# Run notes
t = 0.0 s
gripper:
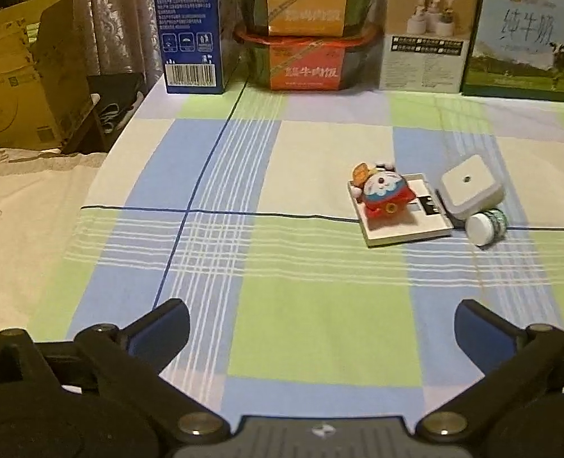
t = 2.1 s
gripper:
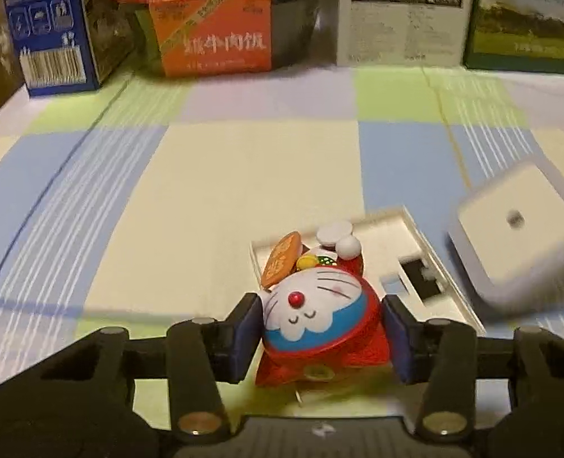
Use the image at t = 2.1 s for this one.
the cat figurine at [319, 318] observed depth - 12 centimeters
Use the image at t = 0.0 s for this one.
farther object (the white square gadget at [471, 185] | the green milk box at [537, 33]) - The green milk box
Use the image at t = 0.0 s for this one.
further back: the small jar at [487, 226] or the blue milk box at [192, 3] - The blue milk box
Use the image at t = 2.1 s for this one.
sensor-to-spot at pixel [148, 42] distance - 33 centimeters
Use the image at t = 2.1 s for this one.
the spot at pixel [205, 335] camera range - 11 centimeters
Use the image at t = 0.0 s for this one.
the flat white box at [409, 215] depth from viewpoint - 41 centimeters
